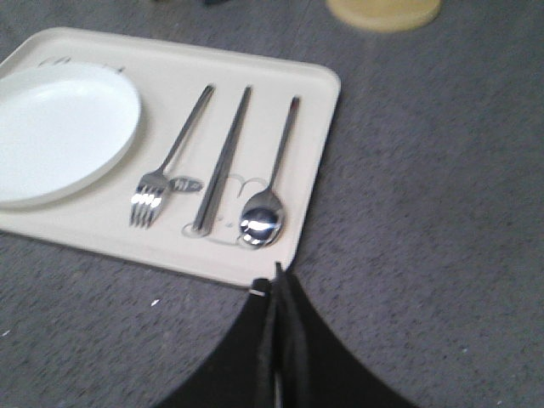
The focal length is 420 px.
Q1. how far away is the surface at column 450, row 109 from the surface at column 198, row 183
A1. about 10.6 in

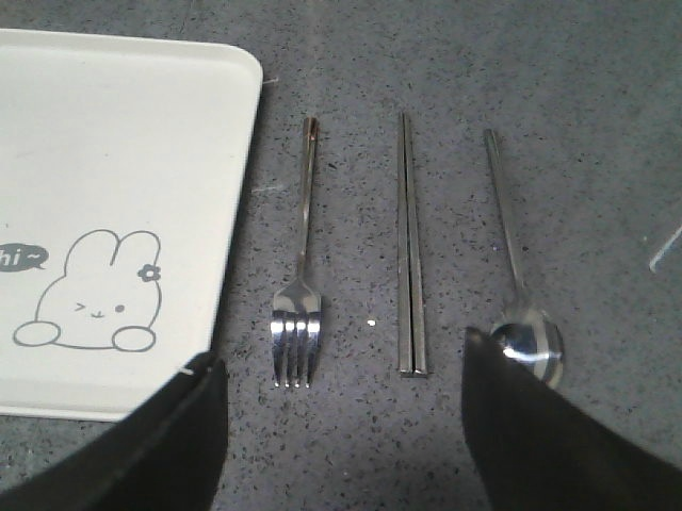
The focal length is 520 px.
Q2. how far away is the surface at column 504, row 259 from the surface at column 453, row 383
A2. about 3.2 in

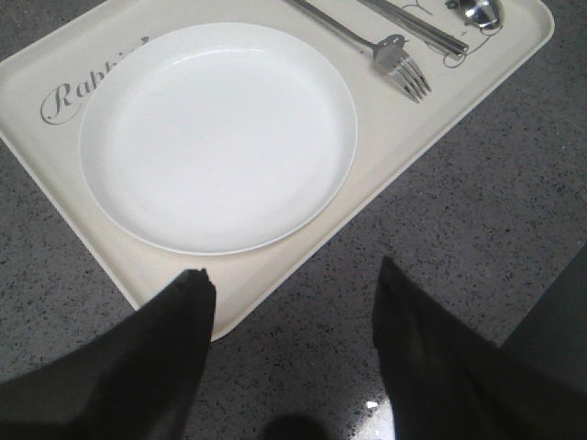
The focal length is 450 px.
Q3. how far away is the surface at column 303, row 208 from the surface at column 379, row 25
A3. about 6.9 in

